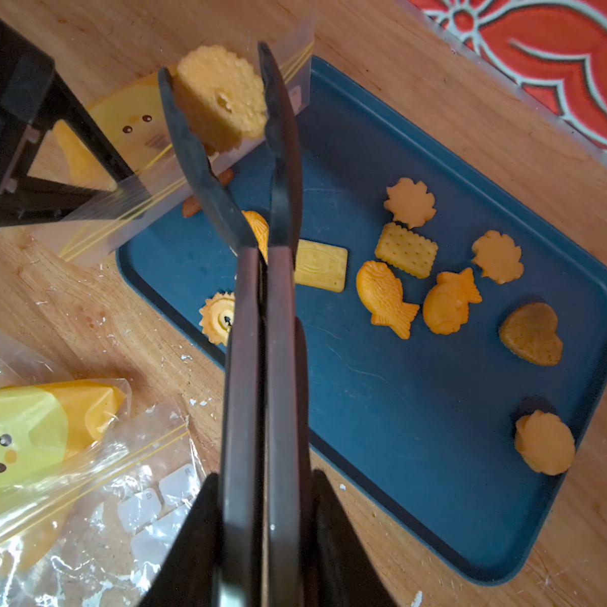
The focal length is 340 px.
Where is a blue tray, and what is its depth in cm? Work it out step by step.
Position in the image: (416, 405)
Opposite edges: (318, 449), (506, 193)
Span in the image = √((506 − 318)² + (449 − 193)²) = 318 px
Real span ≈ 27.2 cm
Distance = focal length × real span / span in the image = 340 × 27.2 / 318 = 29.1 cm
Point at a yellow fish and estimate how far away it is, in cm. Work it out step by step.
Position in the image: (379, 285)
Opposite edges: (361, 268), (410, 334)
Span in the image = √((410 − 361)² + (334 − 268)²) = 82 px
Real span ≈ 6.3 cm
Distance = focal length × real span / span in the image = 340 × 6.3 / 82 = 26.1 cm
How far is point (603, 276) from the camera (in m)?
0.307
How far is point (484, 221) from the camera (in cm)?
31.1
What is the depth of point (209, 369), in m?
0.273
